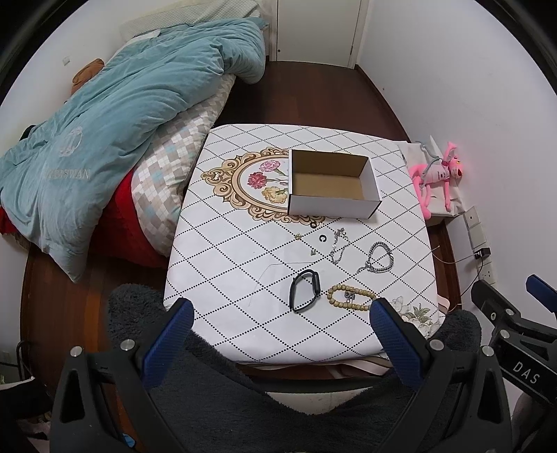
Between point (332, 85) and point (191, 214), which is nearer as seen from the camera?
point (191, 214)

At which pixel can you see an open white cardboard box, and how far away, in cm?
(332, 202), 38.3 cm

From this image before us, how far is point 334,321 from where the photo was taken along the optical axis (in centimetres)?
34.7

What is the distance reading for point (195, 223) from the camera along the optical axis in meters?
0.416

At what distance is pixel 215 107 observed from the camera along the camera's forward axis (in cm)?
61.3

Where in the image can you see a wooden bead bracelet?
(350, 298)

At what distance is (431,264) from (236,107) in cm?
147.9

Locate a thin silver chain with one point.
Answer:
(338, 246)

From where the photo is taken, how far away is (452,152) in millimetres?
693

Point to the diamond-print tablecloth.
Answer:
[223,279]

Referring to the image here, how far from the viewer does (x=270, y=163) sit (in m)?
0.486

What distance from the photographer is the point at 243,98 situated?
4.414 feet

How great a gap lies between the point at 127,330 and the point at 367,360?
46.0 cm

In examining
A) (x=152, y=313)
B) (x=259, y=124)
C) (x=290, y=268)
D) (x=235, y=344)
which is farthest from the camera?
(x=259, y=124)

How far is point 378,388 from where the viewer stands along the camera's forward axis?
27.1 cm

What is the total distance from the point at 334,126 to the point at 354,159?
0.995 metres

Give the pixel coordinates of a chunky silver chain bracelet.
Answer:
[379,259]

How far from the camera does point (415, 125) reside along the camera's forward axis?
1.014 metres

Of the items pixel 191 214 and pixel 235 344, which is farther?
pixel 191 214

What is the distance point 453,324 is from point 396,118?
1.476 meters

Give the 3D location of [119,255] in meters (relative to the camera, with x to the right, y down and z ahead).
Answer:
(-0.531, 0.060, 0.559)

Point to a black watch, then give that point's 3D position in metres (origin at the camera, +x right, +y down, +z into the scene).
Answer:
(305, 290), at (0.045, 0.095, 0.369)

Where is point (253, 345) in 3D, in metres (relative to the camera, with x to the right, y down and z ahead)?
(-0.046, 0.184, 0.327)
